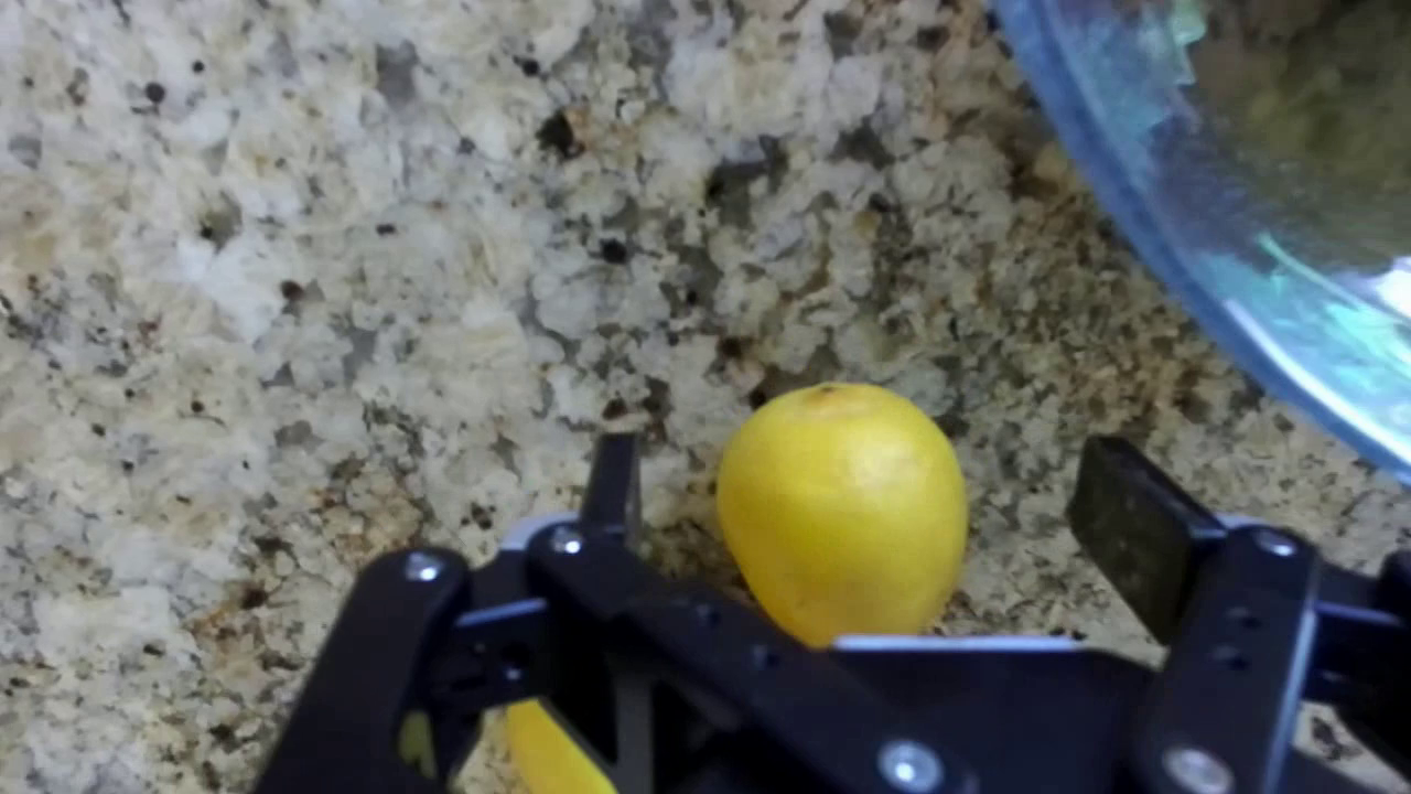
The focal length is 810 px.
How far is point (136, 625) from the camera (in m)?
0.217
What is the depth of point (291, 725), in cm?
8.2
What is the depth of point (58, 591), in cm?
21.2
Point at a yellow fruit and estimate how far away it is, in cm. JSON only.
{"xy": [840, 489], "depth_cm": 15.9}
